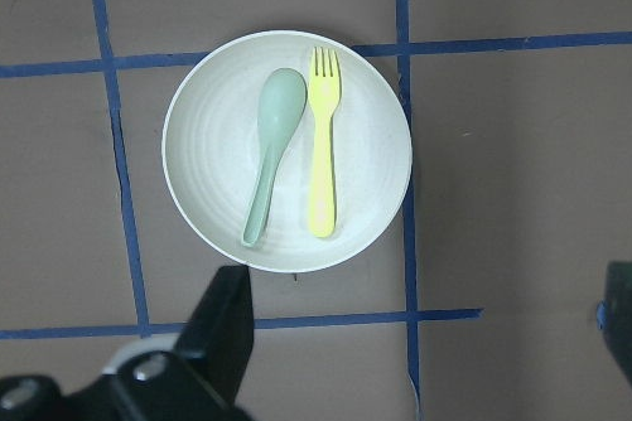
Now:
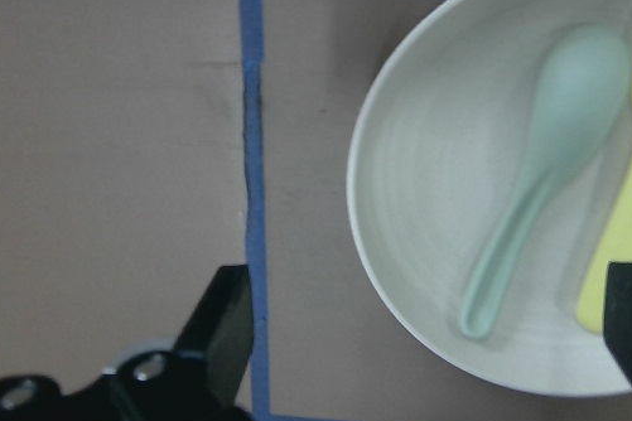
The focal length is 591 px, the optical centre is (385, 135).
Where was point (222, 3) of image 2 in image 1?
[96, 80]
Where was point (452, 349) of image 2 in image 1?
[237, 253]
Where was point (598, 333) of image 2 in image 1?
[321, 236]
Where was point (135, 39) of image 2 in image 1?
[52, 103]
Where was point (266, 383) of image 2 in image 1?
[145, 302]
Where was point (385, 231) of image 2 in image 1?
[196, 192]
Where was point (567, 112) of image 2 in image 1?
[280, 116]
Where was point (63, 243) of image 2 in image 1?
[18, 225]
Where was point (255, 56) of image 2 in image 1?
[115, 104]
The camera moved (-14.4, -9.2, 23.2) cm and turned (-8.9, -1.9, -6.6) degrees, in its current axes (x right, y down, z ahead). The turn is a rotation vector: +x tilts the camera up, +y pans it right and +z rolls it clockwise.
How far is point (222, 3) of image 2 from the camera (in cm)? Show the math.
Same point in image 1: (96, 80)
Lens distortion: small
Without the rotation = (96, 80) rotated by (8.9, 1.9, 6.6) degrees = (125, -46)
Disparity in x = 125 − 222 = -97 px
Pixels from centre = 125 − 385 = -260 px
Depth = (focal length × move right − pixels from centre × move ahead) / disparity = (591 × (-14.4) − (-260) × 23.2) / (-97) = (-8510.4 − (-6032)) / (-97) = -2478.4 / (-97) = 25.6 cm
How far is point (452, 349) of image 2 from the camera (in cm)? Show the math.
Same point in image 1: (237, 253)
Lens distortion: small
Without the rotation = (237, 253) rotated by (8.9, 1.9, 6.6) degrees = (253, 143)
Disparity in y = 143 − 349 = -206 px
Pixels from centre = 143 − 135 = 8 px
Depth = (focal length × move down − pixels from centre × move ahead) / disparity = (591 × (-9.2) − 8 × 23.2) / (-206) = (-5437.2 − 185.6) / (-206) = -5622.8 / (-206) = 27.3 cm
